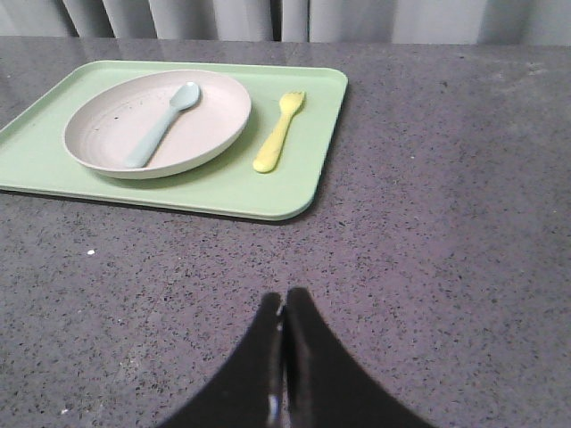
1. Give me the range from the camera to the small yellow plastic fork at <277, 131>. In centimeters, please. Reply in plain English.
Judging by eye, the small yellow plastic fork at <277, 131> is 47cm from the camera.
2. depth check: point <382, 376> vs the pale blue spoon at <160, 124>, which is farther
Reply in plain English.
Of point <382, 376> and the pale blue spoon at <160, 124>, the one with the larger depth is the pale blue spoon at <160, 124>.
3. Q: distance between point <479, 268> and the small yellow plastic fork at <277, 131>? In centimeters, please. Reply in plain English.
distance from point <479, 268> to the small yellow plastic fork at <277, 131> is roughly 24cm
